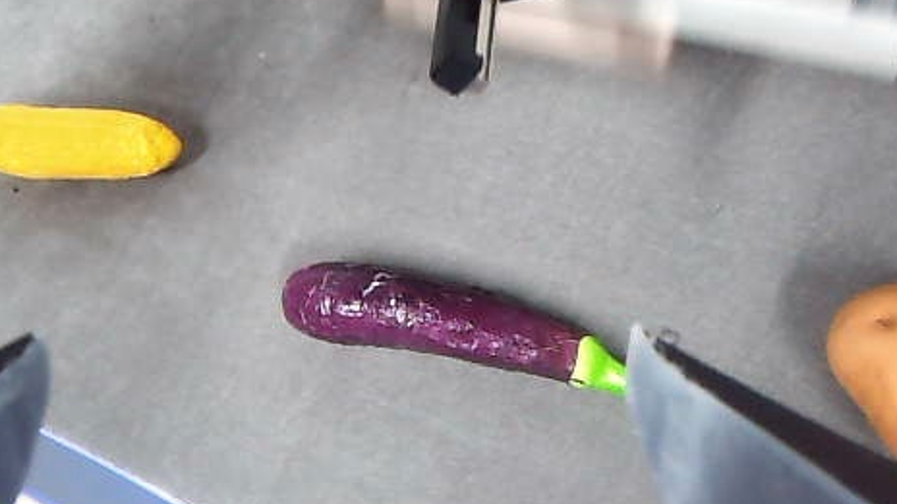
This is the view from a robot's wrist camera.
Query: Operator check: the brown potato left or right of TCP?
Result: Right
Query: Advance the TCP 40 cm along its approach direction: would it remain short of the brown potato? Yes or no?
Result: No
Query: Is the separation between the eggplant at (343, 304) and the tool tip below 60 cm? Yes or no?
Result: Yes
